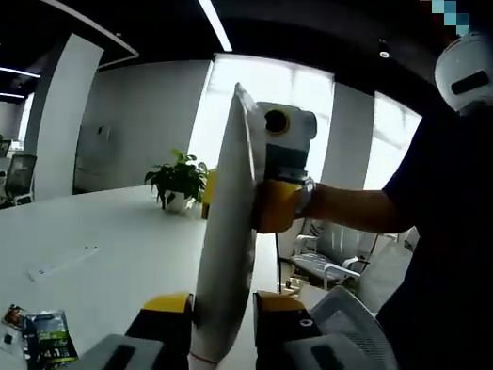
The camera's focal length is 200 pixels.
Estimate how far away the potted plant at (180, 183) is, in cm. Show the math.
Physical size ≈ 29.2 cm
Endpoints: (163, 164), (197, 202)
Size in the image = √((197 - 163)² + (202 - 164)²) = 51 px
Depth = focal length · physical size / size in the image = 200 · 29.2 / 51 = 114.5 cm
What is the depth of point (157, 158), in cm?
265.6
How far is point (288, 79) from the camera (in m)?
2.20
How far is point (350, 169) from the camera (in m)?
2.14
